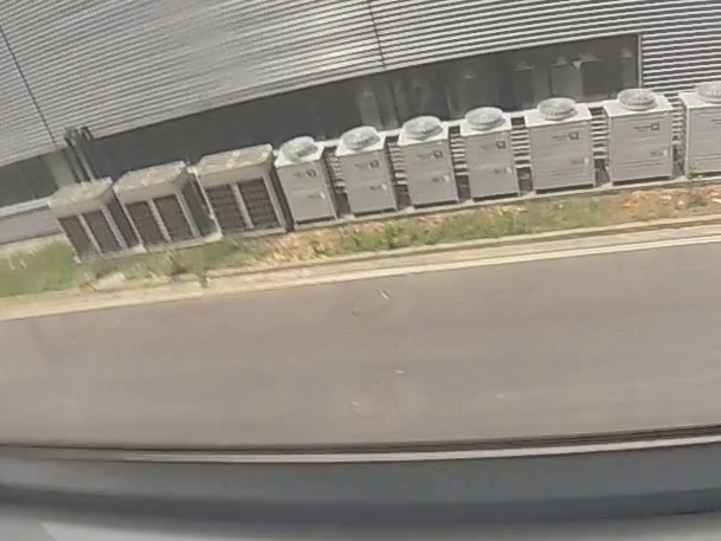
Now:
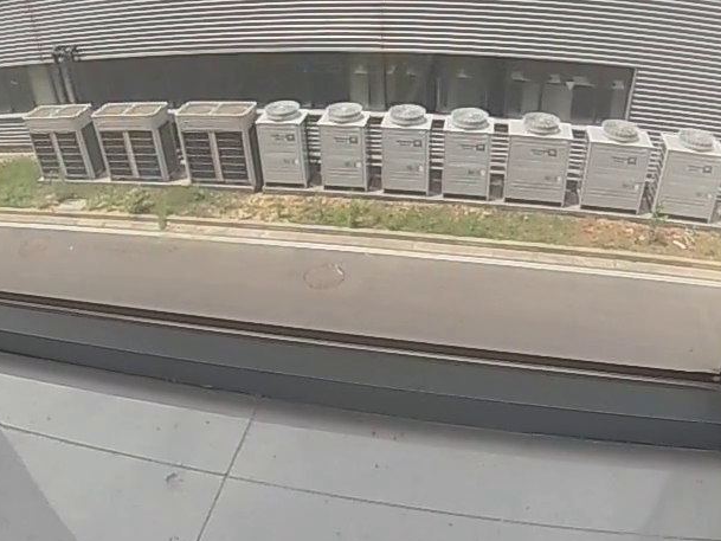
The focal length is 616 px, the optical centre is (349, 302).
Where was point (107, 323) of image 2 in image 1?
[158, 465]
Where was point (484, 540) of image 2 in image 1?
out of view
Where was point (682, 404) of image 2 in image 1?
out of view
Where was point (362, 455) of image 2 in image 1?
out of view
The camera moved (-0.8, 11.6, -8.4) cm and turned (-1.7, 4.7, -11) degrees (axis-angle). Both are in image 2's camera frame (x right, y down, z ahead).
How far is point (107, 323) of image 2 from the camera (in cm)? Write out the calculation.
Match in image 1: (158, 465)
Lens distortion: too large to triangulate
Estimated depth ≈ 92.7 cm
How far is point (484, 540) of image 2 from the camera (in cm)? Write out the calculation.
Match in image 1: out of view, so can't triangulate
Estimated depth ≈ 66.9 cm
